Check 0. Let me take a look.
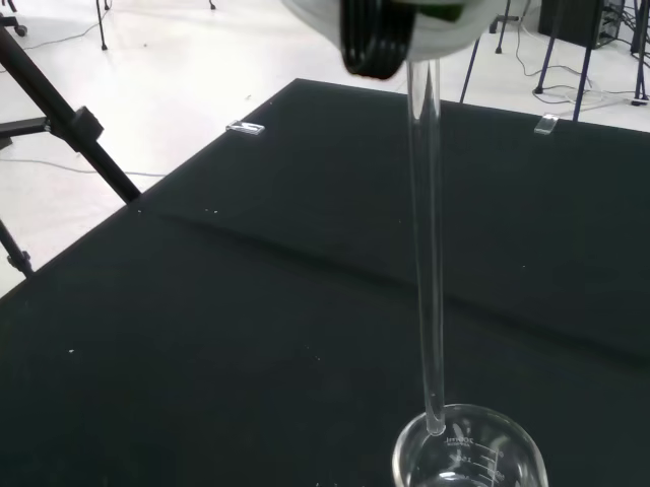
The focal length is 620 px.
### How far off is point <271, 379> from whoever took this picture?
about 0.45 m

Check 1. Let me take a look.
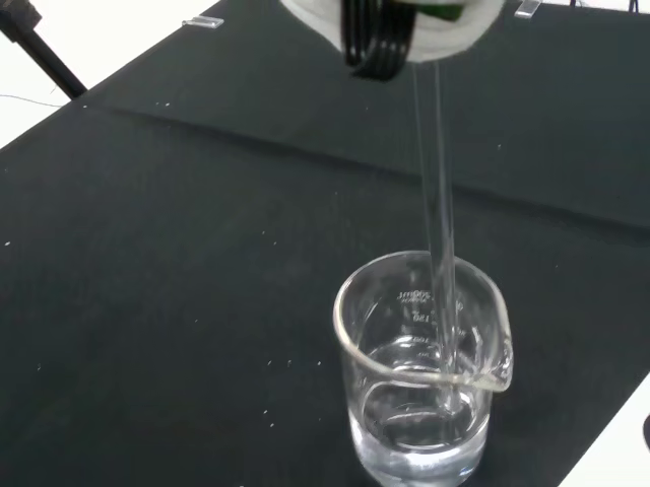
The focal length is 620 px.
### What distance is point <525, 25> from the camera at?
about 0.62 m

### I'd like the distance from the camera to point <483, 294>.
about 0.25 m

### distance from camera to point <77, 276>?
about 0.41 m

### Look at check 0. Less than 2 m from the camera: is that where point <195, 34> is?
no

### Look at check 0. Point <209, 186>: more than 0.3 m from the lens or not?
yes

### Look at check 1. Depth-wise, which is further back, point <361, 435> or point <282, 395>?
point <282, 395>

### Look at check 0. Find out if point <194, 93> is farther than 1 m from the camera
yes

